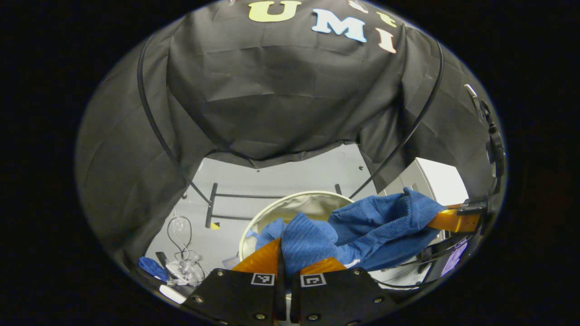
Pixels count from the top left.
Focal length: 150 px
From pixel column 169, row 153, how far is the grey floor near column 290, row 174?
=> 76.1 centimeters
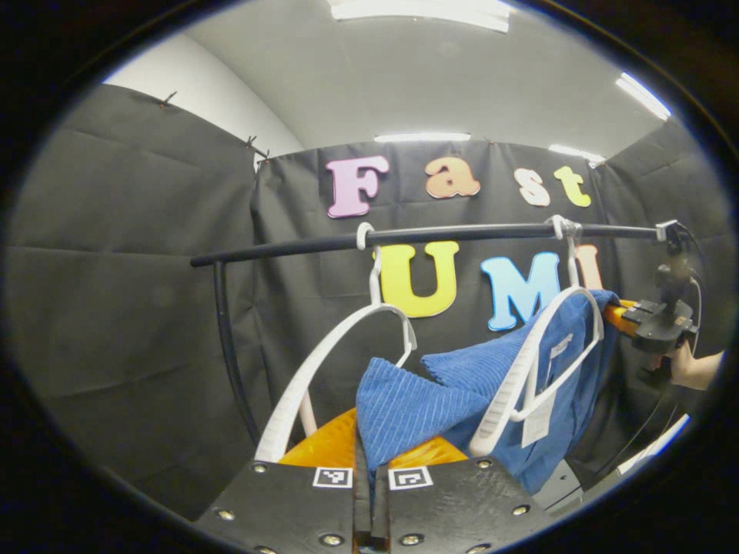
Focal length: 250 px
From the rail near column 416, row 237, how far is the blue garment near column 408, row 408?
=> 18.8 centimeters
